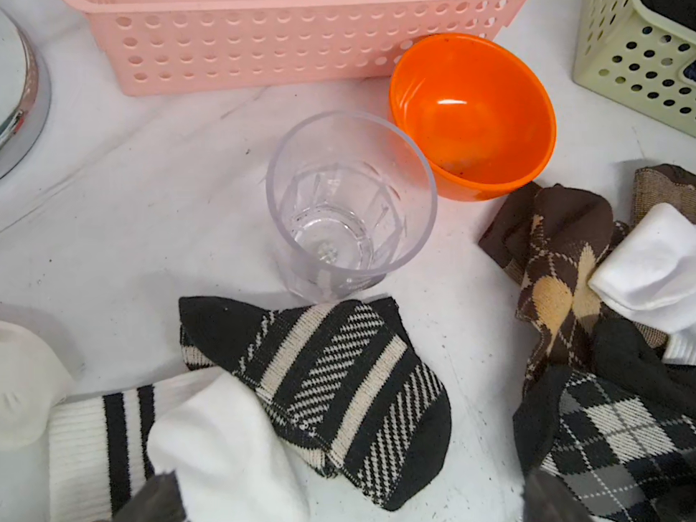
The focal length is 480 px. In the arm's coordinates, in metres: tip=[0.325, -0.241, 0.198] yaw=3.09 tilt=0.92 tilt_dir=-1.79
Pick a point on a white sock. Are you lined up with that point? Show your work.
White sock: pixel (242, 458)
Spot straight below the gripper: (268, 471)
Gap right in the picture ≈ -0.013 m
Gap up in the picture ≈ 0.005 m
Picture right, in the arm's axes = (cos(yaw), sin(yaw)) = (cos(3.09), sin(3.09)) = (-0.999, 0.052)
Picture up, in the arm's axes = (-sin(yaw), cos(yaw)) = (-0.052, -0.999)
Move = gap right * picture right + gap up * picture up = -0.013 * (-0.999, 0.052) + 0.005 * (-0.052, -0.999) = (0.013, -0.006) m
Target = tip + move = (0.325, -0.241) + (0.013, -0.006) = (0.338, -0.247) m
Length of the move = sqrt(0.013^2 + (-0.006)^2) = 0.014 m
Lined up (within 0.02 m)? 0.014 < 0.02, so yes
